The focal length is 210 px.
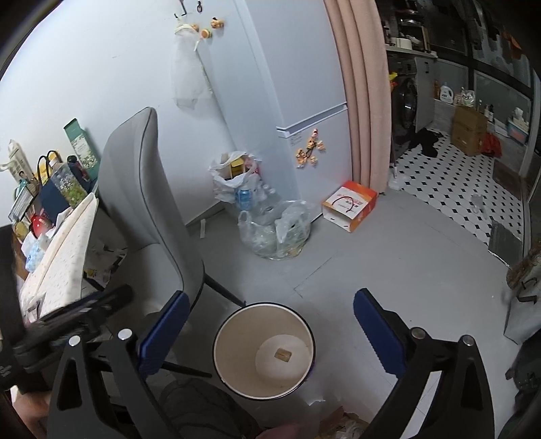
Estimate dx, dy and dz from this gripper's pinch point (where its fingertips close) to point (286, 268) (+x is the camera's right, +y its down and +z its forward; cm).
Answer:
(7.7, 14.8, 89.9)

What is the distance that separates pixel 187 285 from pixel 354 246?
2.662ft

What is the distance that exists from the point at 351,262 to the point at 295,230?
32.1 cm

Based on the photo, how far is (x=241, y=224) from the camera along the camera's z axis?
3.226 feet

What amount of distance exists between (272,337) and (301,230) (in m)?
0.51

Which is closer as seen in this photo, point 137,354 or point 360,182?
point 137,354

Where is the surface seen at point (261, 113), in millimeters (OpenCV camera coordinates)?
(-37, -501, 781)

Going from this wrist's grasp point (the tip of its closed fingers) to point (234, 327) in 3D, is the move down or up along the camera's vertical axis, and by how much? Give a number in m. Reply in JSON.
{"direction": "down", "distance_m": 0.214}

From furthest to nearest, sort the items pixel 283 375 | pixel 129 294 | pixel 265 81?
pixel 265 81 > pixel 283 375 > pixel 129 294

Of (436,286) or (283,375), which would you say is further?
(436,286)

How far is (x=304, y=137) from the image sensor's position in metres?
0.82

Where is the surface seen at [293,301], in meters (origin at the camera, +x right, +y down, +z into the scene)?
(0.107, 0.318, 0.905)

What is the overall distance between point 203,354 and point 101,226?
95.5cm

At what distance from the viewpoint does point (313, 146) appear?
0.87 meters

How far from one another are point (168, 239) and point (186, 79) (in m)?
0.92

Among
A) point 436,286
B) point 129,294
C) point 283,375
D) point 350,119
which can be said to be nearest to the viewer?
point 129,294

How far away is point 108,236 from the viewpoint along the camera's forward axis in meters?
1.01

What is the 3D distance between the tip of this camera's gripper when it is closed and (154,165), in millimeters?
418

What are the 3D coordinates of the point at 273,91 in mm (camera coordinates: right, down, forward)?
(10, -512, 630)

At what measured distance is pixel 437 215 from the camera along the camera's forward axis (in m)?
0.96

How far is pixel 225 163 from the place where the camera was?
3.622ft

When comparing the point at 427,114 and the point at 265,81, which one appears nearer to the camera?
the point at 265,81

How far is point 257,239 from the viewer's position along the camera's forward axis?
100.4cm

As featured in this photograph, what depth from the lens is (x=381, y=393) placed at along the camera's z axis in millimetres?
530

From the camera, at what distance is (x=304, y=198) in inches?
40.24

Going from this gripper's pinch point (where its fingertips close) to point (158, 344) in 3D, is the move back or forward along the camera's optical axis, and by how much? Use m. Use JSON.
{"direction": "back", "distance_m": 0.060}

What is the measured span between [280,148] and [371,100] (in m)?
0.50
